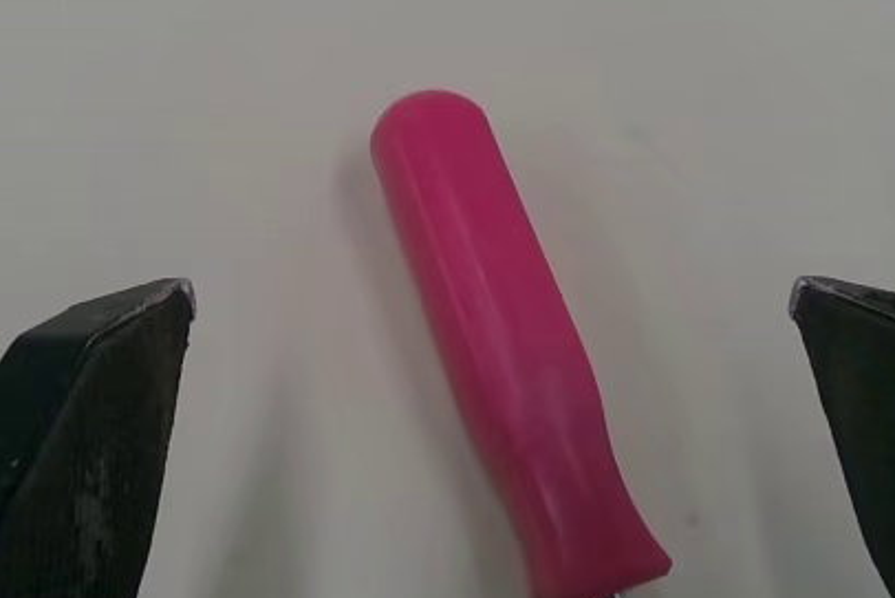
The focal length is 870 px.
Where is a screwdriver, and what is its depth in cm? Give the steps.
Pixel: (510, 336)
Opposite edges: (478, 450), (600, 403)
Size in pixels = sqrt((600 - 478)**2 + (450 - 403)**2) = 131 px
Real size ~ 2.0 cm
Depth = focal length * real size / size in pixels = 870 * 2.0 / 131 = 13.3 cm
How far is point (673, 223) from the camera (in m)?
0.169
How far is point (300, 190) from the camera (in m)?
0.168
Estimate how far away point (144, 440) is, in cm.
8.4
